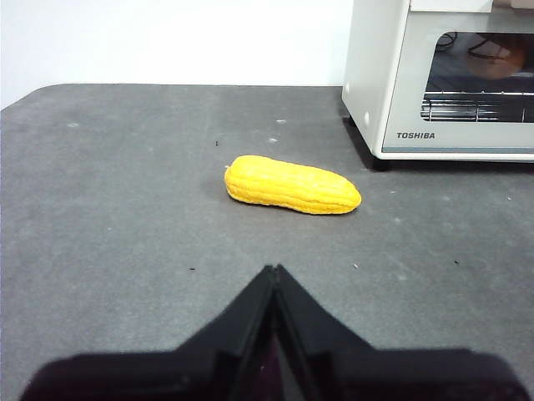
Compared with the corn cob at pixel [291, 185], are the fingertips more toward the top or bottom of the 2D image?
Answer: bottom
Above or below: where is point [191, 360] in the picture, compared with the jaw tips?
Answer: below
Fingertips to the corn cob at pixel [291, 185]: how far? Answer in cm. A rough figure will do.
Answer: 24 centimetres
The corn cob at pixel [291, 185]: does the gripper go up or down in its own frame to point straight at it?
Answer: down
